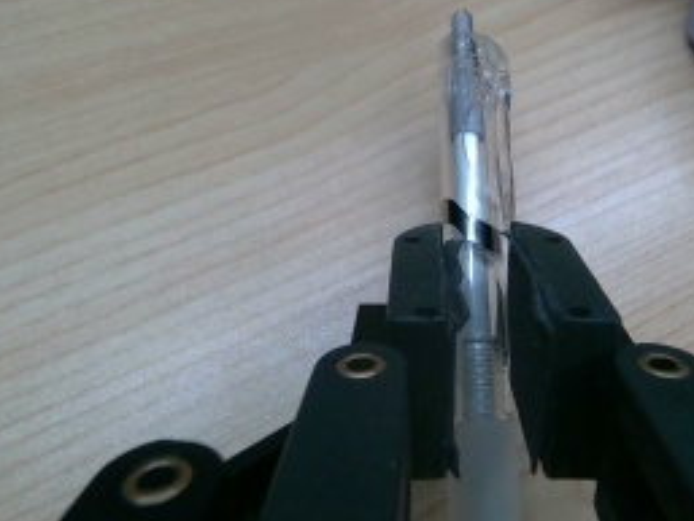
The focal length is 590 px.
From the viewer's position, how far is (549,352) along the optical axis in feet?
0.24

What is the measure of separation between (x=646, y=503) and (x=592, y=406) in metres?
0.01

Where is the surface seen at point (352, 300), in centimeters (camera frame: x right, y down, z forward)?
(0.2, 0.9, 13.3)

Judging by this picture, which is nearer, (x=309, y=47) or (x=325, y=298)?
(x=325, y=298)

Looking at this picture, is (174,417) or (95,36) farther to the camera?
(95,36)

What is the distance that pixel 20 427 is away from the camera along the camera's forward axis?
0.13 m

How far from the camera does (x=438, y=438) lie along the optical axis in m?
0.08

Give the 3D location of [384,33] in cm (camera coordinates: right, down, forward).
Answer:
(1.2, -6.8, 17.4)

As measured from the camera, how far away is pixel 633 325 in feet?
0.40

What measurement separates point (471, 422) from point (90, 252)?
10.2 cm

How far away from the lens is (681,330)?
0.395 feet

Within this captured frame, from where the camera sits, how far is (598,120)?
0.493 ft

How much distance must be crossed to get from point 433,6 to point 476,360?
128 millimetres

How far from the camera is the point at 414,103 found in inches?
6.28

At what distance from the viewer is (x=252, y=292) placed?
13.7cm

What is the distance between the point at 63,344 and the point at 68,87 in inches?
3.16

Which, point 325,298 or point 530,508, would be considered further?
point 325,298
